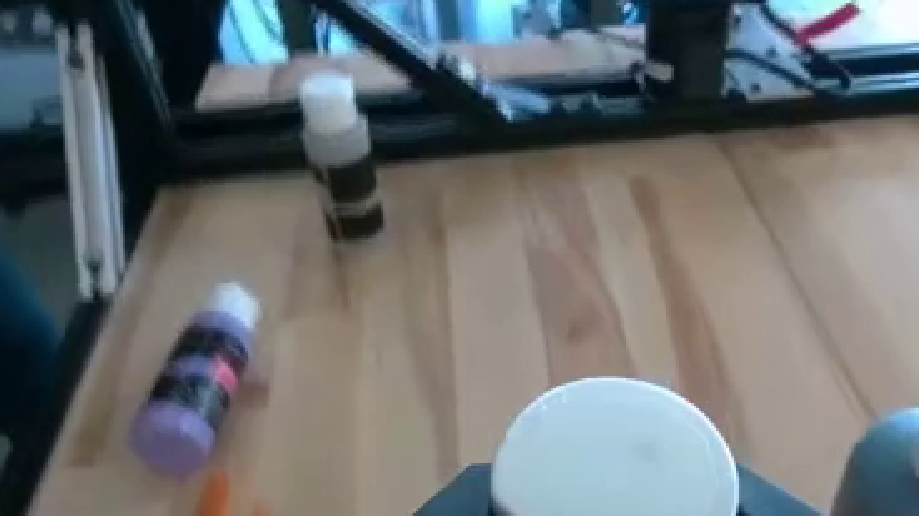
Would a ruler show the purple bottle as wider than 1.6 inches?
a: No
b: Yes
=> a: No
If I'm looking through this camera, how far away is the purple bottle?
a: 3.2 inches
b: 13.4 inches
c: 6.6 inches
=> b: 13.4 inches
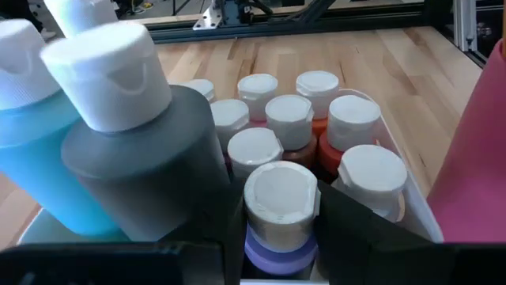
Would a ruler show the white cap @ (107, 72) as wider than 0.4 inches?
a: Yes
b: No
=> a: Yes
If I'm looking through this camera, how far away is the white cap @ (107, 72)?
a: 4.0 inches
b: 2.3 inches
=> b: 2.3 inches
